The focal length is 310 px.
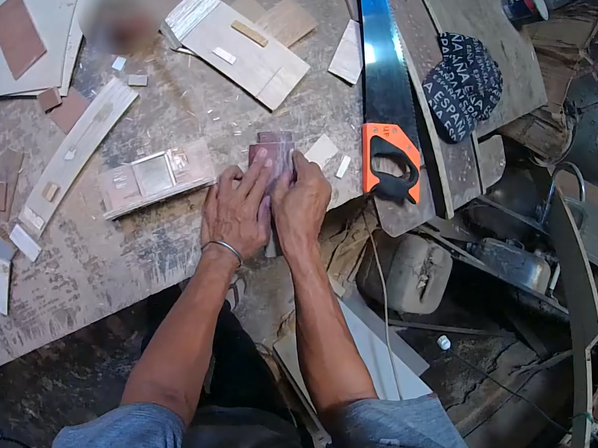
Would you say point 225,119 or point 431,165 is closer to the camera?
point 225,119

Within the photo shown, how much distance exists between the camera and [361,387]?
0.344 meters

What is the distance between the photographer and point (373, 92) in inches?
19.93

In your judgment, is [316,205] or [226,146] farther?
[226,146]

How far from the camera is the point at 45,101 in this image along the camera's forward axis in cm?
32.7

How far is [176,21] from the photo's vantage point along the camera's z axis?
1.243 feet

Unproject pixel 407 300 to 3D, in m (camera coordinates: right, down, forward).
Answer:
(0.414, 0.284, 1.107)

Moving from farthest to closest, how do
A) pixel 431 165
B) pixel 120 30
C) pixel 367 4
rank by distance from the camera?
pixel 431 165 → pixel 367 4 → pixel 120 30

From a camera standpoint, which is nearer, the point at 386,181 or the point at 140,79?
the point at 140,79

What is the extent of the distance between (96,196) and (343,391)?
0.443 metres

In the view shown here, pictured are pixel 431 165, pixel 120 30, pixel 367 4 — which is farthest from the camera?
pixel 431 165

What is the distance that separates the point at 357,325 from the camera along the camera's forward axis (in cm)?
117.5

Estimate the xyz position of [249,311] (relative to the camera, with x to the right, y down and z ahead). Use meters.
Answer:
(-0.211, 0.379, 1.300)

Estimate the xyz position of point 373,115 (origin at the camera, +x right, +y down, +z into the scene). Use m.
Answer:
(0.134, -0.190, 0.518)

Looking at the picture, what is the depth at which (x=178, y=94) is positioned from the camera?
418mm

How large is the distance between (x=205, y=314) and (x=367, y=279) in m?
1.034

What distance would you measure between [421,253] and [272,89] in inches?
35.04

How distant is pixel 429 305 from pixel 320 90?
3.269ft

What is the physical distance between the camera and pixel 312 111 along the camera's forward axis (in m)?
0.500

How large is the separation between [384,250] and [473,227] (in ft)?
1.419

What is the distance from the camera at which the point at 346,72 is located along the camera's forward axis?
498 millimetres

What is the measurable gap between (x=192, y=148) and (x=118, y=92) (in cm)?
14.8

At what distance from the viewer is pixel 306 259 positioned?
0.398 metres
